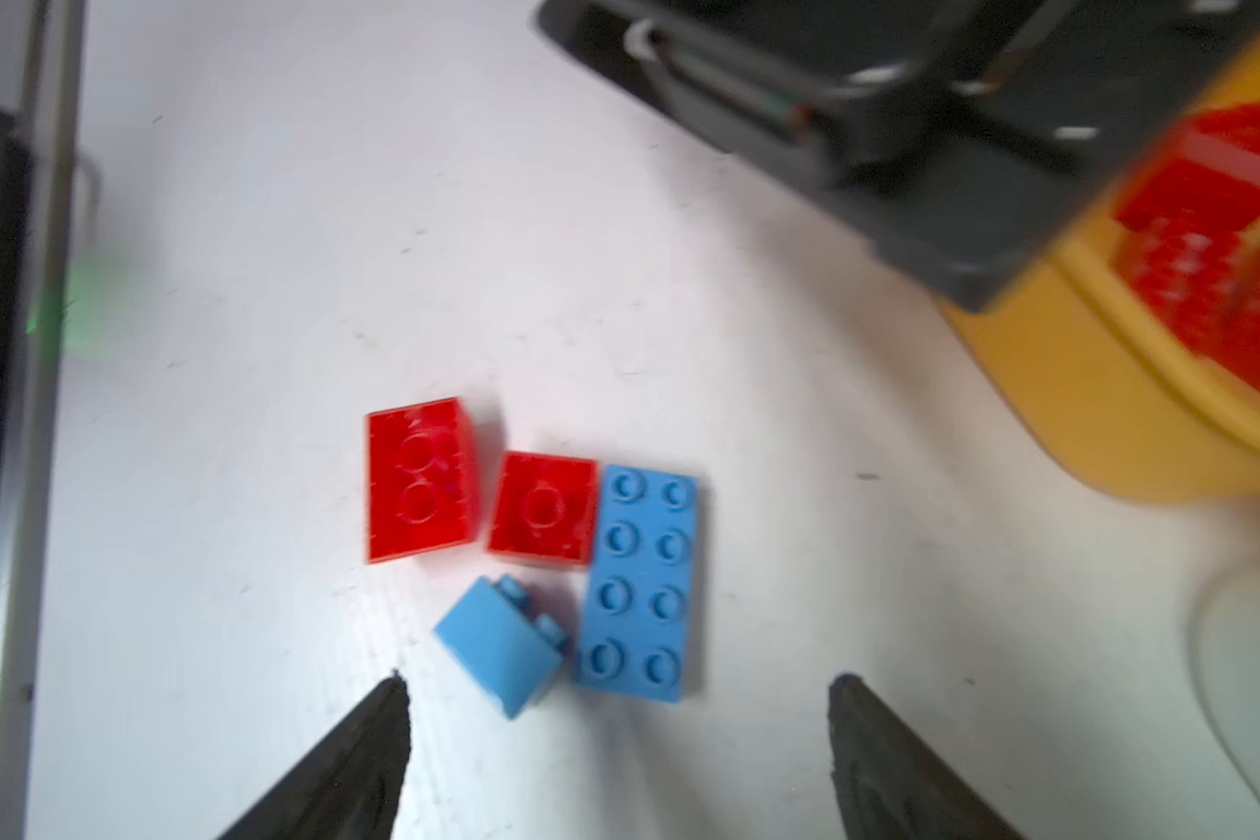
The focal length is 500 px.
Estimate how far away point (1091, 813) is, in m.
0.15
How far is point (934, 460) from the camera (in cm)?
19.0
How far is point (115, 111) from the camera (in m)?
0.26
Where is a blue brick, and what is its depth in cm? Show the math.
Pixel: (631, 658)
Edge pixels: (590, 576), (692, 591)
Size in the image = sqrt((692 - 590)^2 + (591 - 576)^2) = 103 px
Physical size ≈ 3.2 cm
Depth = focal length * physical size / size in the image = 500 * 3.2 / 103 = 15.5 cm
